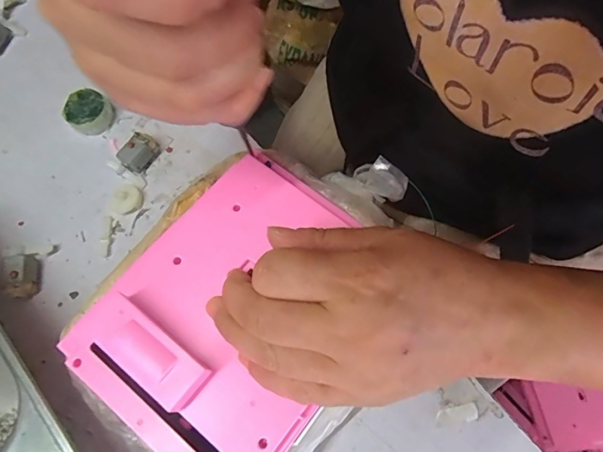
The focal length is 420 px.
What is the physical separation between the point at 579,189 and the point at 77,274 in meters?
0.352

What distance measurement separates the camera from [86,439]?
10.04 inches

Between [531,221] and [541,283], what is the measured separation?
136mm

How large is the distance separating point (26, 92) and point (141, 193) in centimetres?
14.8

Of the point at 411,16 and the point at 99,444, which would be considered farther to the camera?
the point at 99,444

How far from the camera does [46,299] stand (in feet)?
0.960

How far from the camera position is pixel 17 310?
0.284 meters

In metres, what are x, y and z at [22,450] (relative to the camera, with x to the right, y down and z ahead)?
(-0.143, 0.115, 0.221)

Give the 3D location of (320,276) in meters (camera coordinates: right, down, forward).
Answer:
(0.008, 0.021, 0.173)

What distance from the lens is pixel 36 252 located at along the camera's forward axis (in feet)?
0.981

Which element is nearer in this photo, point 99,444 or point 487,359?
point 487,359

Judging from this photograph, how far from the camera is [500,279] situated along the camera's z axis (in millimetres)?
191

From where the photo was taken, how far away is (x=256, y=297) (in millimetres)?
186

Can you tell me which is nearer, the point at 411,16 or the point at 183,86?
the point at 183,86

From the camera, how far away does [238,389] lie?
21.1cm

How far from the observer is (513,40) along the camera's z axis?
17.9cm

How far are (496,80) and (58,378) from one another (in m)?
0.303

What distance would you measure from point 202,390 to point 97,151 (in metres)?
0.216

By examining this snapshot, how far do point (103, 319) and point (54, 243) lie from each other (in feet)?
0.375

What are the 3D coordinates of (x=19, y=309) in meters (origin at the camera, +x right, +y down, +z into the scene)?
(-0.185, 0.055, 0.284)

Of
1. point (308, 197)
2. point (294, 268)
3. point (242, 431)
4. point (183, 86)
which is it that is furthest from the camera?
point (308, 197)

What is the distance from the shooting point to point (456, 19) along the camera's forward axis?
0.621 ft

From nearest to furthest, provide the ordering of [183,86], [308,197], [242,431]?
[183,86]
[242,431]
[308,197]
